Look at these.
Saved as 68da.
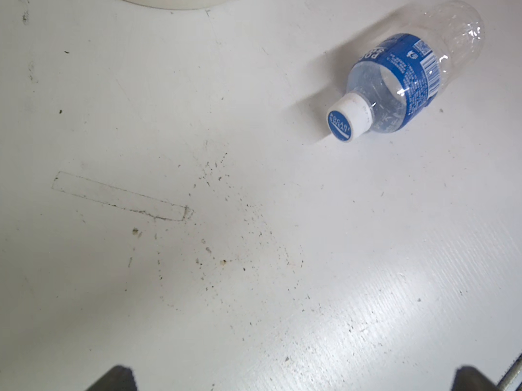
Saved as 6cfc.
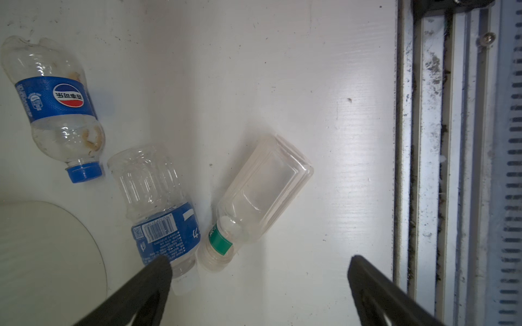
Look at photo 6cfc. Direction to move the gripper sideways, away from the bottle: right.
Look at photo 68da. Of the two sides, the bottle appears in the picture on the right.
